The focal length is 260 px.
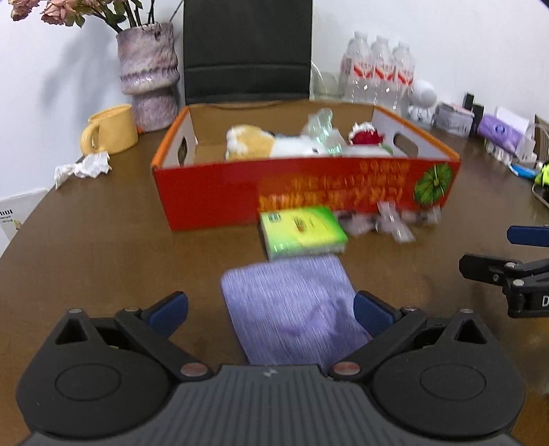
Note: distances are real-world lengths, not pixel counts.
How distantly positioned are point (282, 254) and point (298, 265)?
0.017 m

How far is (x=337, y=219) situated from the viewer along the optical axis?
0.826ft

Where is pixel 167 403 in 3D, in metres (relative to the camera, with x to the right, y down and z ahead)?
(-0.023, 0.039, 0.043)

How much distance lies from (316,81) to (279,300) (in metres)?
0.557

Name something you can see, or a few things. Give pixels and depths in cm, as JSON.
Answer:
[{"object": "red cardboard box", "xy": [217, 191], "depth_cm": 22.0}, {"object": "crumpled tissue", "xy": [84, 166], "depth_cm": 34.3}, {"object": "green packet", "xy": [302, 231], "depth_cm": 21.6}, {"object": "yellow mug", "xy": [112, 130], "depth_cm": 38.9}, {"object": "plush toy", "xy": [259, 144], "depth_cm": 27.9}, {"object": "purple cloth", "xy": [294, 310], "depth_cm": 16.0}]

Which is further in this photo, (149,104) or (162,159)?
(149,104)

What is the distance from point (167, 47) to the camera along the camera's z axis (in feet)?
1.350

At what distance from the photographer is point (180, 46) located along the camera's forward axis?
0.471 m

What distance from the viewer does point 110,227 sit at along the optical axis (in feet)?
0.815

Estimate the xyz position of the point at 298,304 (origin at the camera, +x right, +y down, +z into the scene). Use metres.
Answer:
(0.016, 0.052, 0.162)

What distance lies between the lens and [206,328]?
0.547 feet

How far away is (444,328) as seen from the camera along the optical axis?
7.6cm

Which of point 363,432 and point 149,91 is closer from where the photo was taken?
point 363,432

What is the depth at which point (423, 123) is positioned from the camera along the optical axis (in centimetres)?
61.1

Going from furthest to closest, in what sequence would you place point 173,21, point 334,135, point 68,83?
point 68,83
point 173,21
point 334,135

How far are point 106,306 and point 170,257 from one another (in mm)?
73

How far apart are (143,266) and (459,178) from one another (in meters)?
0.478

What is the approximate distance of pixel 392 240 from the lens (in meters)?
0.238
